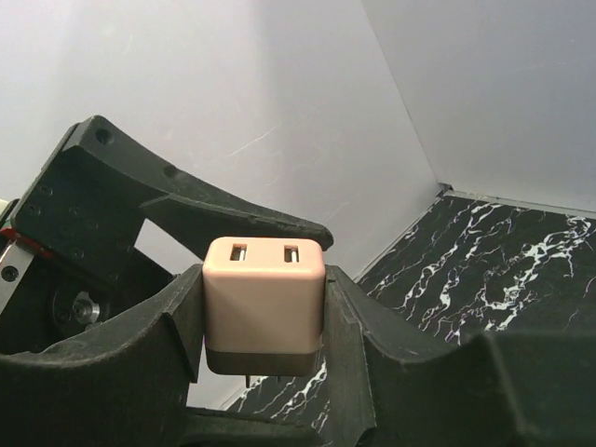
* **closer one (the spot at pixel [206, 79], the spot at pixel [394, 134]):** the spot at pixel [206, 79]
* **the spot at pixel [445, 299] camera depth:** 64.1 centimetres
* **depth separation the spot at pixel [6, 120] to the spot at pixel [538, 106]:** 11.0 centimetres
